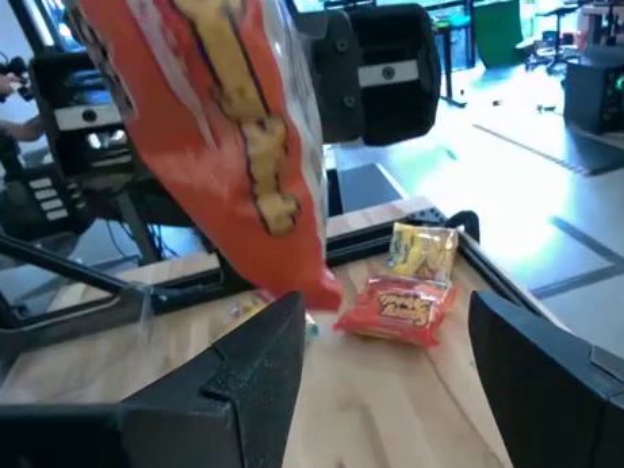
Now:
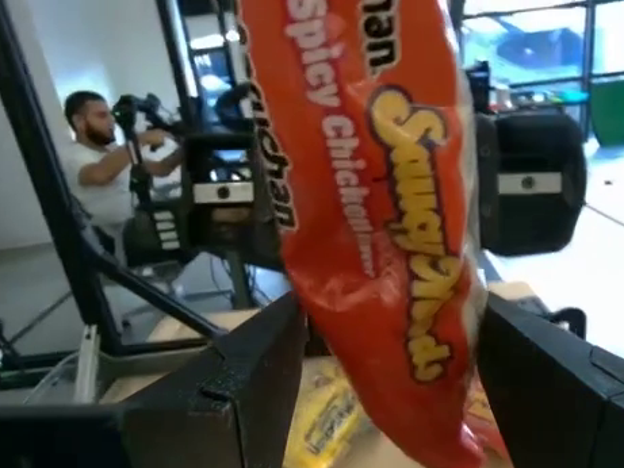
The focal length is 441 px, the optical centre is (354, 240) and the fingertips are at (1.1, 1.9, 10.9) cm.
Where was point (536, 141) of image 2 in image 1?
[391, 31]
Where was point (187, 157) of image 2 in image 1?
[39, 85]
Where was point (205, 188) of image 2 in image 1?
[68, 114]
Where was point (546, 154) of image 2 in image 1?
[402, 45]
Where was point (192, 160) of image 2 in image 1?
[47, 87]
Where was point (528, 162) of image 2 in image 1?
[387, 55]
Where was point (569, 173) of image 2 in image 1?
[423, 59]
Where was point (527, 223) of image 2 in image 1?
[391, 112]
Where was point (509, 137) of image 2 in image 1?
[366, 29]
